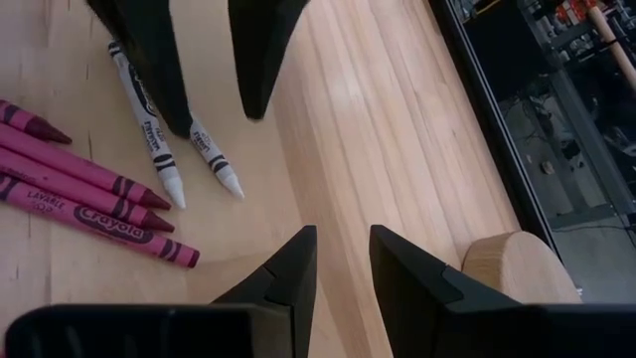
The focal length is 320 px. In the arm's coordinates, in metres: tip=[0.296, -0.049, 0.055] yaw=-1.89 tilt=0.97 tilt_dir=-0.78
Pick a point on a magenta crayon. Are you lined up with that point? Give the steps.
Magenta crayon: pixel (32, 148)
Spot straight below the gripper: (262, 269)
Error right in the image ~ -0.101 m
Error up in the image ~ 0.031 m
Image right, in the arm's axes = (cos(yaw), sin(yaw)) = (cos(-1.89), sin(-1.89)) = (-0.314, -0.949)
Image up, in the arm's axes = (-sin(yaw), cos(yaw)) = (0.949, -0.314)
Move = error right * image right + error up * image up = -0.101 * (-0.314, -0.949) + 0.031 * (0.949, -0.314) = (0.061, 0.086) m
Goal = tip + move = (0.296, -0.049) + (0.061, 0.086) = (0.357, 0.037) m
Distance to move = sqrt(0.061**2 + 0.086**2) = 0.105 m
Lined up (within 0.02 m)? 0.105 >= 0.02, so no
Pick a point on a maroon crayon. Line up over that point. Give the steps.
Maroon crayon: pixel (16, 117)
Spot straight below the gripper: (262, 269)
Error right in the image ~ -0.108 m
Error up in the image ~ 0.041 m
Image right, in the arm's axes = (cos(yaw), sin(yaw)) = (cos(-1.89), sin(-1.89)) = (-0.314, -0.949)
Image up, in the arm's axes = (-sin(yaw), cos(yaw)) = (0.949, -0.314)
Move = error right * image right + error up * image up = -0.108 * (-0.314, -0.949) + 0.041 * (0.949, -0.314) = (0.073, 0.090) m
Goal = tip + move = (0.296, -0.049) + (0.073, 0.090) = (0.369, 0.041) m
Distance to move = sqrt(0.073**2 + 0.090**2) = 0.116 m
Lined up already (within 0.02 m)? 0.116 >= 0.02, so no
